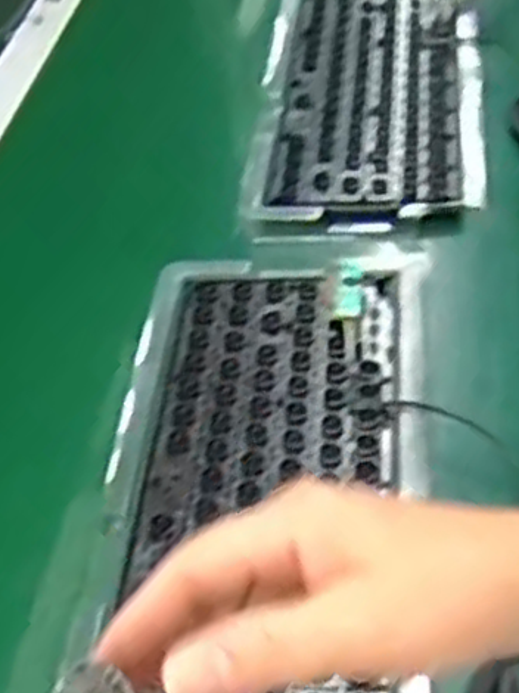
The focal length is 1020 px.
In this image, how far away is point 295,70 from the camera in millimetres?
779

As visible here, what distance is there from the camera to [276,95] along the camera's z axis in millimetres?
760

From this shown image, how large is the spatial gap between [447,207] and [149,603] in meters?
0.396

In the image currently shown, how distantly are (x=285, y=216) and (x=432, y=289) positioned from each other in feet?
0.376

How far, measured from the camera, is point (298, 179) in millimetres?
683

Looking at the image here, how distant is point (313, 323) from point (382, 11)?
0.359 meters

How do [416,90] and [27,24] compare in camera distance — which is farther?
[27,24]

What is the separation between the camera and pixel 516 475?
48.6 cm

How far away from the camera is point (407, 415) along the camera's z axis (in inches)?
20.05

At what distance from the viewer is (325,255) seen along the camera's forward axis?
2.104 ft

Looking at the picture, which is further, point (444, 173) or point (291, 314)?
point (444, 173)

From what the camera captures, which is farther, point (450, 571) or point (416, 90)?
point (416, 90)

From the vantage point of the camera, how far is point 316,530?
29.1cm

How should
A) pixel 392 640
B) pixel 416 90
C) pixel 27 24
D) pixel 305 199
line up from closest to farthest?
pixel 392 640 < pixel 305 199 < pixel 416 90 < pixel 27 24

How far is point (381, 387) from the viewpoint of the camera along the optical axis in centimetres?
53.0

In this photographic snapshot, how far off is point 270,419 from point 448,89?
345 mm

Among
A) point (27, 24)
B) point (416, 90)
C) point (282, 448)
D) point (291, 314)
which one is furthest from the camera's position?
point (27, 24)

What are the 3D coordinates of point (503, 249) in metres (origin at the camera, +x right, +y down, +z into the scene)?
(0.148, -0.058, 0.613)

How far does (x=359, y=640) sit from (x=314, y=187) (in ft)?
1.398

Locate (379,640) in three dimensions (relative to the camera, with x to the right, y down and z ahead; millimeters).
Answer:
(33, 81, 278)

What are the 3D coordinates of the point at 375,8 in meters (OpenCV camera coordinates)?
(0.092, -0.268, 0.820)

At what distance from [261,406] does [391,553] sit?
0.810ft

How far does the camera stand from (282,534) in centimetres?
29.6
